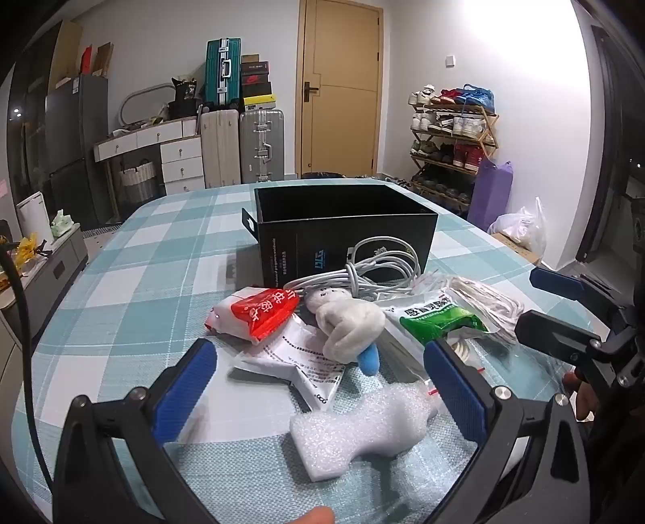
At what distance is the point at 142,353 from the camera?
6.03 inches

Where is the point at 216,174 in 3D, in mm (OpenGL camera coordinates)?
(-828, 736, -1722)

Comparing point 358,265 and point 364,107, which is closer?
point 358,265

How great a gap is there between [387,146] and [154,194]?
93.06 inches

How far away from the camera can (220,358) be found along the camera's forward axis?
0.16 metres

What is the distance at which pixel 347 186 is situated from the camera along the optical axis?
12.13 inches

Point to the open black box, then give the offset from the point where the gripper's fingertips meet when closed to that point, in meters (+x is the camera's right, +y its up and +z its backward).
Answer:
(345,226), offset (0.020, 0.070, -0.077)

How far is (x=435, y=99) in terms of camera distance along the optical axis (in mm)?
1265

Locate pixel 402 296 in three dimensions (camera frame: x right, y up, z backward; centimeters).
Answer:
(6.6, -2.3, -19.7)

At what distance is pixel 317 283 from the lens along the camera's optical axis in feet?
0.64

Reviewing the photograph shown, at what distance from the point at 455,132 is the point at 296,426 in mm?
1685

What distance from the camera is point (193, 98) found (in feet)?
4.58

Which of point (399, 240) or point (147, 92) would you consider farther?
point (147, 92)

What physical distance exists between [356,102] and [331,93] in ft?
0.99

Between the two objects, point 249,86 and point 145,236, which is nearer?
point 145,236

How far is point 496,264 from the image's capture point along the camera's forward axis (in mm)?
299

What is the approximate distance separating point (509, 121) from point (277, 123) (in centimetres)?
165.1

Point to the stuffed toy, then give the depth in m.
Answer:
(349, 327), 0.136 m

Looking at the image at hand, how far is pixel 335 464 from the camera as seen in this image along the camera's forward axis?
0.09 meters
